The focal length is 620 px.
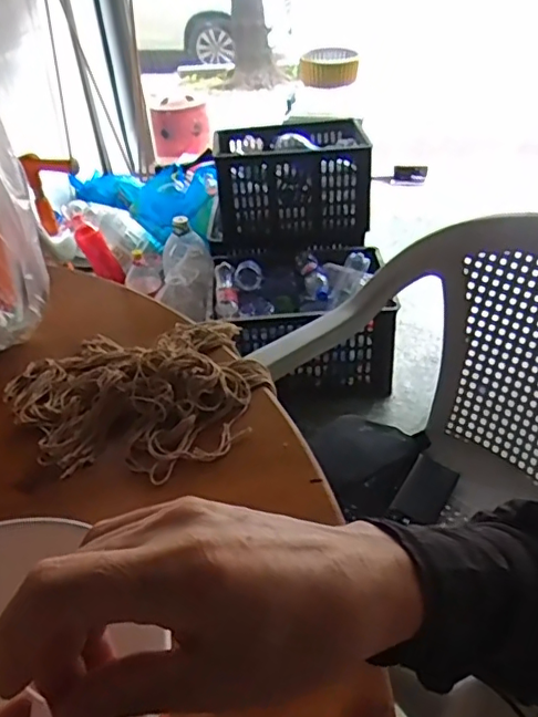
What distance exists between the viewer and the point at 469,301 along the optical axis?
0.941 m

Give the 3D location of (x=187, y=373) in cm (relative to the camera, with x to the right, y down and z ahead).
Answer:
(-7.8, 1.4, 60.0)

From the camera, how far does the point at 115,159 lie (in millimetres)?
2731

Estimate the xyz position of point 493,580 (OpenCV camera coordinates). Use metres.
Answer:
(0.089, 0.088, 0.245)

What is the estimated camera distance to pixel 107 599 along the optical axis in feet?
0.568

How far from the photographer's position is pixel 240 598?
18.2cm

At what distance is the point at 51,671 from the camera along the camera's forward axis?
0.660 feet

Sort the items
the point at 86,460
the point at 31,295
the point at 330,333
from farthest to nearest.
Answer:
the point at 330,333
the point at 31,295
the point at 86,460

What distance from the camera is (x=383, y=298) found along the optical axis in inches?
38.02

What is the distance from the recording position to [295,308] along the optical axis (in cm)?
166.6

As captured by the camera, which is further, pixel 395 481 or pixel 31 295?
pixel 395 481

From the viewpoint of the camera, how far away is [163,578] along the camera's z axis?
17.7 cm

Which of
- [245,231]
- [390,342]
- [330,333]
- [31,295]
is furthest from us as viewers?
[245,231]

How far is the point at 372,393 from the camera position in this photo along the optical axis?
173.1 centimetres

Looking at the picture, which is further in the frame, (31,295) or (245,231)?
(245,231)

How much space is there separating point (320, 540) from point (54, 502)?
36.2 centimetres

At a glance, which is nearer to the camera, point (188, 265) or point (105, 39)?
point (188, 265)

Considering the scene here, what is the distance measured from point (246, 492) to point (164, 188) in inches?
73.44

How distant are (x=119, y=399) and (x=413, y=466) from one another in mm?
586

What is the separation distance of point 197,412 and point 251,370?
0.261 ft

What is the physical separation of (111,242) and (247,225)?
57.2 cm

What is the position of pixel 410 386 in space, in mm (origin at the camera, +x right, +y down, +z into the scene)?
(400, 80, 1761)

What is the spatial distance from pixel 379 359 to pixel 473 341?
718 millimetres
